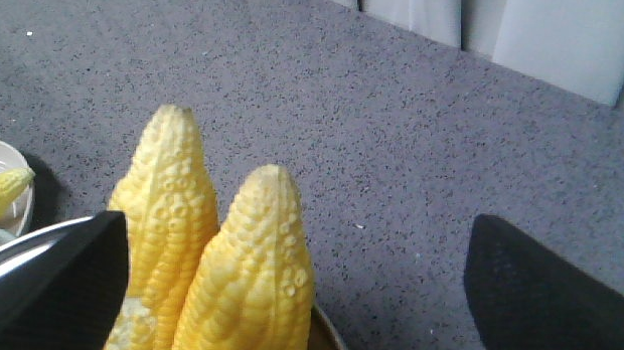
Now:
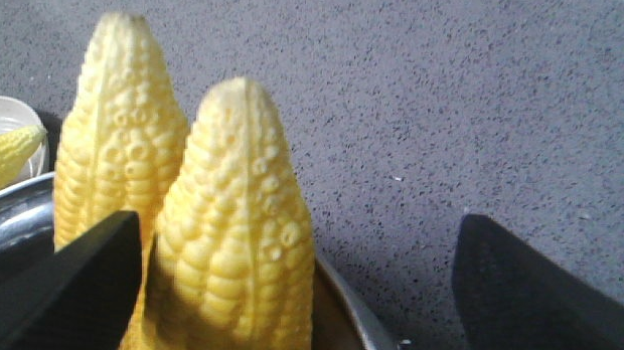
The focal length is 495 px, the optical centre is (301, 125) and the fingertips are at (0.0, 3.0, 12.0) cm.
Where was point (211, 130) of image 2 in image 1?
[253, 202]
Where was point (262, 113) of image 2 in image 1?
[288, 190]
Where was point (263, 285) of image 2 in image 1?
[281, 315]
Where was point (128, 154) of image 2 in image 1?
[172, 212]
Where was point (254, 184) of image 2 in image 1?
[279, 241]
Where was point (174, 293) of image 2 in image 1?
[215, 318]
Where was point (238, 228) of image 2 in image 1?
[266, 273]
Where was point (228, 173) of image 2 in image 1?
[263, 233]
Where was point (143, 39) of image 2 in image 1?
[190, 126]
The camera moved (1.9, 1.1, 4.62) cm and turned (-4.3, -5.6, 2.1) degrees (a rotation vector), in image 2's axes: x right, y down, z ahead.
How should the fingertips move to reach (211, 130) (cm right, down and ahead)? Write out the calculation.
Same point in image 1: (253, 202)
Lens distortion: small
Corrected for the turn = (253, 202) rotated by (4.3, 5.6, -2.1) degrees = (304, 165)
Shift in x = 304 − 211 = 93 px
Pixels from centre = 304 − 301 = 3 px
Depth = (focal length × move right − pixels from centre × move ahead) ÷ shift = (495 × 1.9 − 3 × 4.62) ÷ 93 = (940.5 − 13.86) ÷ 93 = 926.64 ÷ 93 = 10.0 cm
Right of the camera = (x − centre x) × depth ÷ focal length = (211 − 301) × 10.0 ÷ 495 = -1.8 cm
Down from the camera = (y − centre y) × depth ÷ focal length = (130 − 125) × 10.0 ÷ 495 = 0.1 cm
Offset = (right, down, depth) − fingertips = (-1.8, 0.1, 10.0) − (0.0, 3.0, 12.0) = (-1.8, -2.9, -2.0) cm
Would closing now pinch that exact spot? no
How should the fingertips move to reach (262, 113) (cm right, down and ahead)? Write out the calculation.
Same point in image 1: (288, 190)
Lens distortion: small
Corrected for the turn = (288, 190) rotated by (4.3, 5.6, -2.1) degrees = (338, 152)
Shift in x = 338 − 262 = 76 px
Pixels from centre = 338 − 301 = 37 px
Depth = (focal length × move right − pixels from centre × move ahead) ÷ shift = (495 × 1.9 − 37 × 4.62) ÷ 76 = (940.5 − 170.94) ÷ 76 = 769.56 ÷ 76 = 10.1 cm
Right of the camera = (x − centre x) × depth ÷ focal length = (262 − 301) × 10.1 ÷ 495 = -0.8 cm
Down from the camera = (y − centre y) × depth ÷ focal length = (113 − 125) × 10.1 ÷ 495 = -0.2 cm
Offset = (right, down, depth) − fingertips = (-0.8, -0.2, 10.1) − (0.0, 3.0, 12.0) = (-0.8, -3.2, -1.9) cm
Would closing now pinch that exact spot? no
